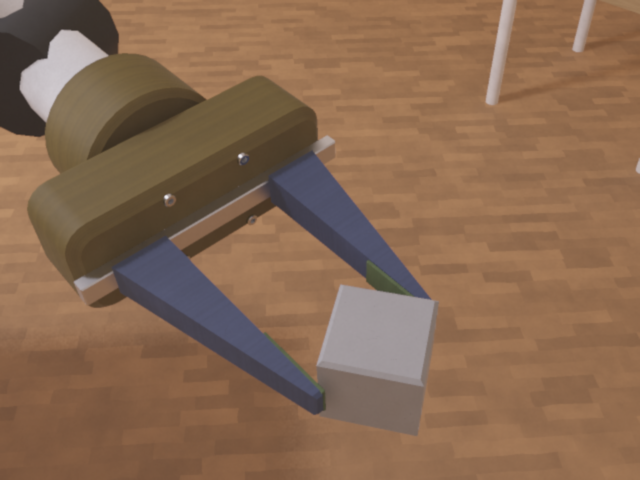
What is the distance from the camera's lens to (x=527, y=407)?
3.601 feet

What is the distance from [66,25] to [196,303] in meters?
0.178

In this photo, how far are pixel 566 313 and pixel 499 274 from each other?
0.434 ft

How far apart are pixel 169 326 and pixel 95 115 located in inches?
37.37

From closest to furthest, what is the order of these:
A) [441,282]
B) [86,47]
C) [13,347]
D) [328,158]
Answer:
[328,158] < [86,47] < [13,347] < [441,282]

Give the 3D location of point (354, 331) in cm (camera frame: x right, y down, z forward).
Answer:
(1.1, 2.9, 23.4)

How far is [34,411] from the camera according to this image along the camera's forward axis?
108.5 cm

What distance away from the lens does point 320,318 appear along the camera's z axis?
1227mm

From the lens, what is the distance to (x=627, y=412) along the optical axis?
1092mm

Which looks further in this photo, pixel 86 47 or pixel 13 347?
pixel 13 347

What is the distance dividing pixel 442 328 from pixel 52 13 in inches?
37.44

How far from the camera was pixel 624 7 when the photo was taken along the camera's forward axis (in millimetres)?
2143

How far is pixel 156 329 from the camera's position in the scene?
120.6 centimetres

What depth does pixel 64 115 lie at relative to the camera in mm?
304

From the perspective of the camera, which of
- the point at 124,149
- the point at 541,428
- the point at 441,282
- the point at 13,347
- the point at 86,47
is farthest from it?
the point at 441,282

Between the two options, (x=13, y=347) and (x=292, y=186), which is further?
(x=13, y=347)

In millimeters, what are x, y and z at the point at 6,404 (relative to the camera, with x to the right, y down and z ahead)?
(-458, 241, 1094)

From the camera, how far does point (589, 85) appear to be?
1811 mm

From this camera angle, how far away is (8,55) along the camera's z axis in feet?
1.121

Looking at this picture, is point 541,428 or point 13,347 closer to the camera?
point 541,428

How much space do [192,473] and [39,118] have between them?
750 millimetres

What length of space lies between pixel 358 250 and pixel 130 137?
4.08 inches

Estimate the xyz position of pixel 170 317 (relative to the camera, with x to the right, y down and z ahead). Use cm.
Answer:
(-5.3, 2.7, 26.3)
